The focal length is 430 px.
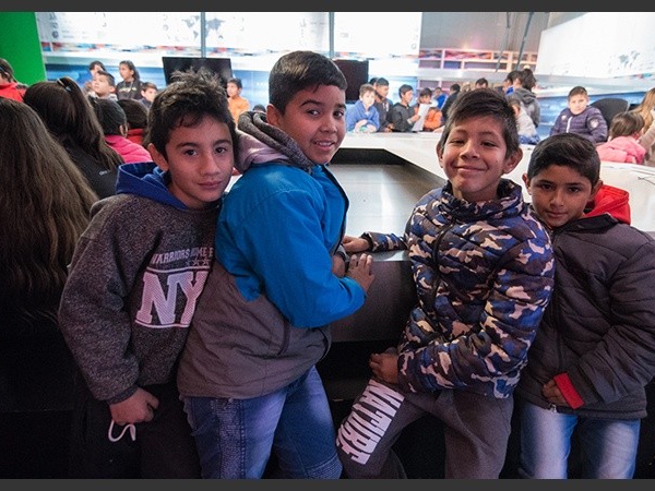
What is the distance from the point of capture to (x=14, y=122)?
1200mm

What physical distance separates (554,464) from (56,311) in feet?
4.60

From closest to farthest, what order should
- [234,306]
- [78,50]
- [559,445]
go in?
[234,306], [559,445], [78,50]

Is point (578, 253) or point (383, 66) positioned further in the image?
point (383, 66)

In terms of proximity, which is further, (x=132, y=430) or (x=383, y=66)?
(x=383, y=66)

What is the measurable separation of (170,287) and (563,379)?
0.89 meters

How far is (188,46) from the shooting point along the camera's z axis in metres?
7.11

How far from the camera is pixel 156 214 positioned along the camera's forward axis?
854 mm

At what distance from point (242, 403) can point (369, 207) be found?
113 centimetres

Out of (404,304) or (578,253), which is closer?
(578,253)

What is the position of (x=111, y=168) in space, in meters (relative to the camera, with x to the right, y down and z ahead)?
(-0.85, -0.30, 1.76)

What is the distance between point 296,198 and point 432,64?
7970mm

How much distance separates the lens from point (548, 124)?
7.67 meters

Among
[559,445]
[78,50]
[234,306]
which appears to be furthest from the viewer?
[78,50]

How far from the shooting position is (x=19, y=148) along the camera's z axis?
120 centimetres

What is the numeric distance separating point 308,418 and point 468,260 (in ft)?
1.66

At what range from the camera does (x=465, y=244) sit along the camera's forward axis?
3.01ft

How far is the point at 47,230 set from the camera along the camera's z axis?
121 cm

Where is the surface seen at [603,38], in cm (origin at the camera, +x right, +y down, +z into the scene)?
(444, -333, 664)

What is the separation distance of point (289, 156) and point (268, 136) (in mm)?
57

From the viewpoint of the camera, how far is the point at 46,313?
1.29 m

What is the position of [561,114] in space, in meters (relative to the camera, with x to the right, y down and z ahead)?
(2.34, -1.32, 4.15)

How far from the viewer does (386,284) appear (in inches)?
43.5
